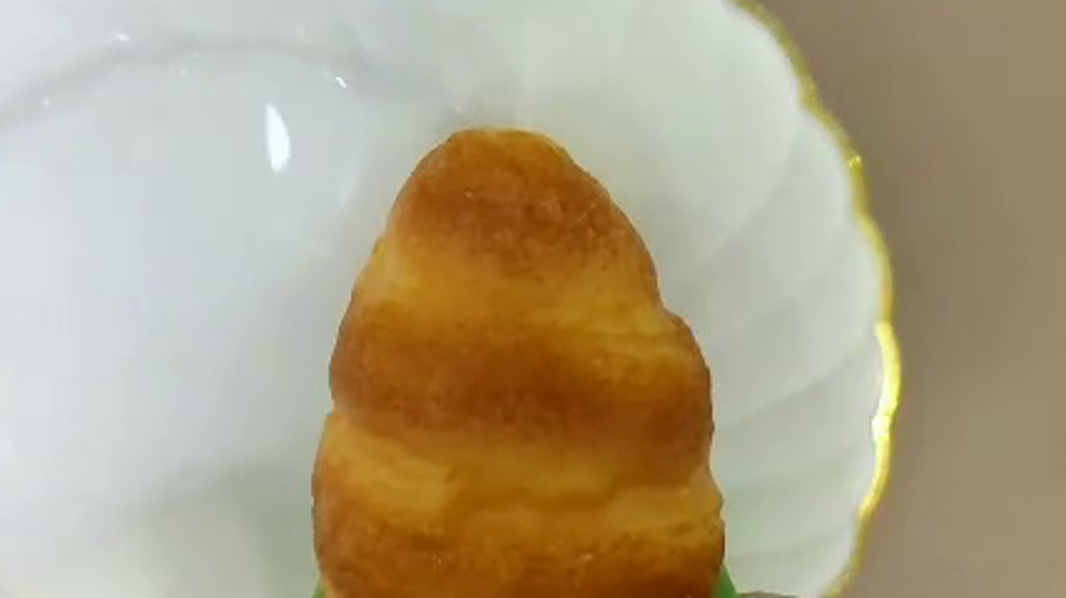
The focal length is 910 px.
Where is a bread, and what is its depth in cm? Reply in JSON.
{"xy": [519, 507], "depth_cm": 9.7}
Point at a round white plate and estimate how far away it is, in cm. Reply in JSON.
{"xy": [83, 128], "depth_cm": 13.1}
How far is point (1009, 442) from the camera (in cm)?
16.7
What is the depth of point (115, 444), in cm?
15.5
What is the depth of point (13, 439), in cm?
15.4
